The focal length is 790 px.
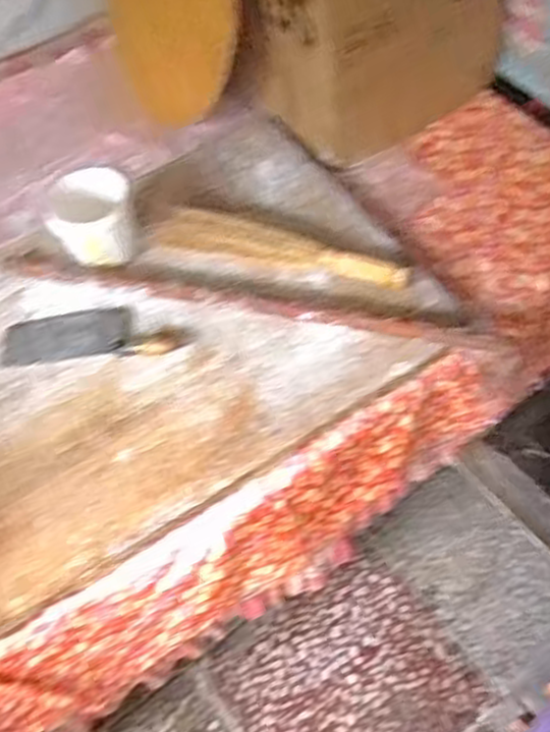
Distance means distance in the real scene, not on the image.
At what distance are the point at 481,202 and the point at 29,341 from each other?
82.6cm

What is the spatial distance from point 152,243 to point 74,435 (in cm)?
35.4

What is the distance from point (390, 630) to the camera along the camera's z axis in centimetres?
147.9

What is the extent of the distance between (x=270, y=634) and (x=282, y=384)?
0.570m

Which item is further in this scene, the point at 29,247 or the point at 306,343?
the point at 29,247

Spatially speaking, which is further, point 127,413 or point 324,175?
point 324,175

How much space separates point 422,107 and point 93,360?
79.3 centimetres

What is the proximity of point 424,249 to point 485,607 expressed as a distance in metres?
0.685

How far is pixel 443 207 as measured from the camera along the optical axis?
141.2 cm

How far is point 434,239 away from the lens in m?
1.379

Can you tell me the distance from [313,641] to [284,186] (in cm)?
84.5

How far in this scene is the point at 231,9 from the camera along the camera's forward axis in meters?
1.375

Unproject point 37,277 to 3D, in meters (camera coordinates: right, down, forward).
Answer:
(-0.394, -0.148, 1.364)

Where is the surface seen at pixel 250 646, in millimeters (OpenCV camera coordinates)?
(-45, 529, 1484)

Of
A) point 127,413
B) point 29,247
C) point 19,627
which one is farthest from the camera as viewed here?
point 29,247

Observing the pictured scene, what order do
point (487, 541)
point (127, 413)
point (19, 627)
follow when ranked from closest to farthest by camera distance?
1. point (19, 627)
2. point (127, 413)
3. point (487, 541)

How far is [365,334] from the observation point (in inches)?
48.48

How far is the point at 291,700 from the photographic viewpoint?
1426mm

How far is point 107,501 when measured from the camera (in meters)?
1.125

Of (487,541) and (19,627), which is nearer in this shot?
(19,627)

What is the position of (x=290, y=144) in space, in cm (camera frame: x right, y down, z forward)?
(3.2, -42.4, 151.5)

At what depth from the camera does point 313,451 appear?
1184mm

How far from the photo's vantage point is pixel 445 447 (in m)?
1.462
